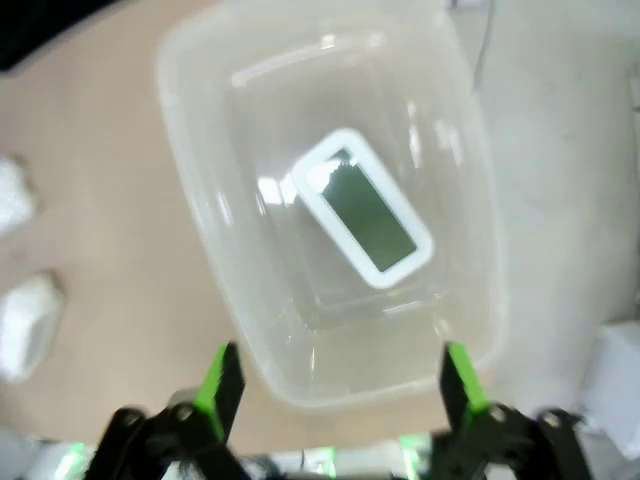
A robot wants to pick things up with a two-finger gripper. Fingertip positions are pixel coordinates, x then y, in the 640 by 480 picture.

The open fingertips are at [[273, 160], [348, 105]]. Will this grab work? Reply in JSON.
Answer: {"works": false, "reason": "misses"}

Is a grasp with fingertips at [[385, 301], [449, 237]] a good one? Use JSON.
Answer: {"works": false, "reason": "slips"}

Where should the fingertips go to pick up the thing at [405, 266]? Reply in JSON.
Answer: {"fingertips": [[322, 233], [401, 177]]}

